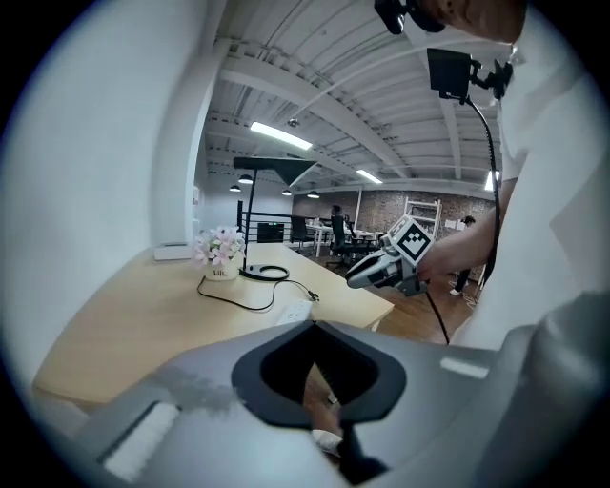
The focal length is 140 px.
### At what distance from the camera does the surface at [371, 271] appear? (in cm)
27.6

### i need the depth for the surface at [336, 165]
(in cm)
409.6

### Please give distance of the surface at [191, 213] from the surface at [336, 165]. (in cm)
416.2

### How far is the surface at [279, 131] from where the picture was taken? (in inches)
77.8

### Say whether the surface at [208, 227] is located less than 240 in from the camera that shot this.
yes

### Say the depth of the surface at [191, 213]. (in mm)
1286

